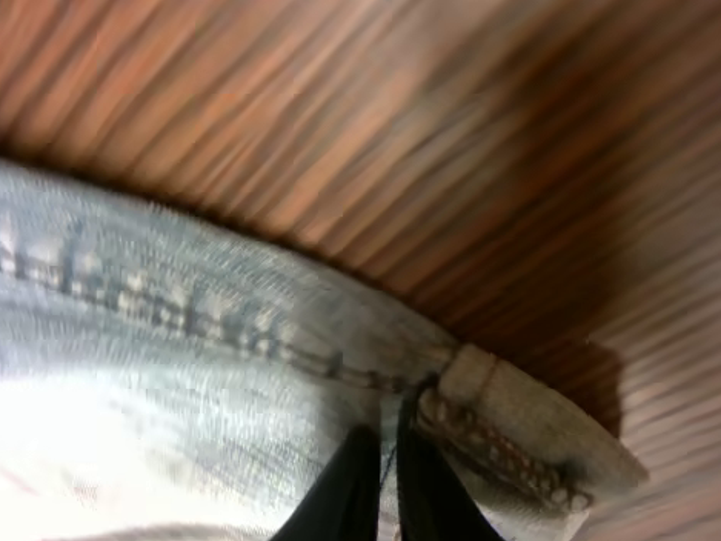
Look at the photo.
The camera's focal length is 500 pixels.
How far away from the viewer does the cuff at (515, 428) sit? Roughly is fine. ~8 cm
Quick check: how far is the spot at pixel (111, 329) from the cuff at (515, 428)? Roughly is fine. ~8 cm
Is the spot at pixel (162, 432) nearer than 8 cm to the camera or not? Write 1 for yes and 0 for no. 0
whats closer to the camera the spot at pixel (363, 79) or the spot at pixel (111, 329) The spot at pixel (363, 79)
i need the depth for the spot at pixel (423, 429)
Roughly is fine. ~9 cm
